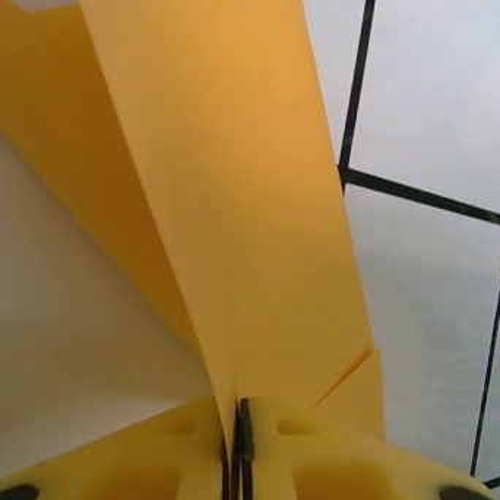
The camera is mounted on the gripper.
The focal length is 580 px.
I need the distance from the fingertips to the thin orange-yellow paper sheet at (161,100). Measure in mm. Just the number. 57
